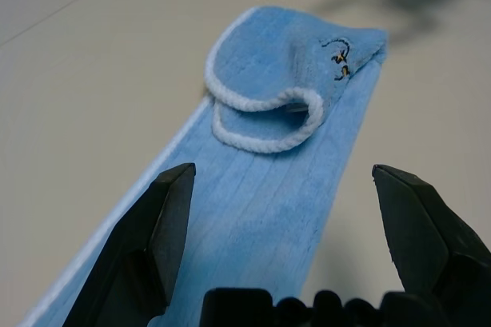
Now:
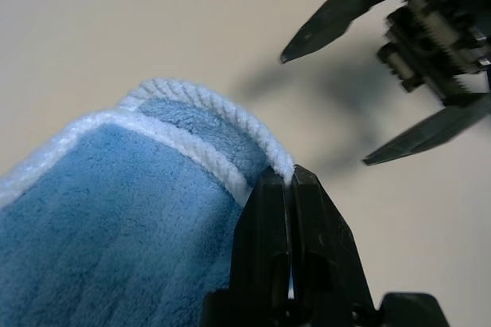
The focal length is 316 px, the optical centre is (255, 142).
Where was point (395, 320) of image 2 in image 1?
on the gripper
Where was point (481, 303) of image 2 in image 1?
out of view
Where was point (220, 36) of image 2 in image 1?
out of view
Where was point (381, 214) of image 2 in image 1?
[481, 63]
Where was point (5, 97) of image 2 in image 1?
[203, 32]
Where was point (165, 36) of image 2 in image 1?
out of view
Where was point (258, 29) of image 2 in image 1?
out of view
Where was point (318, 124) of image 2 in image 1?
[415, 20]
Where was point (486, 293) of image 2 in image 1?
out of view
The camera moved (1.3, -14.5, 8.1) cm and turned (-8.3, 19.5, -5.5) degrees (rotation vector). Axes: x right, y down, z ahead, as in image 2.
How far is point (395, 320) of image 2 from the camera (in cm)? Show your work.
Match in image 1: it moves with the camera, so can't triangulate
Depth by eye ≈ 6.0 cm
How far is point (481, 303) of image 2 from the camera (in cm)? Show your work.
Match in image 1: out of view, so can't triangulate
Depth by eye ≈ 20.3 cm
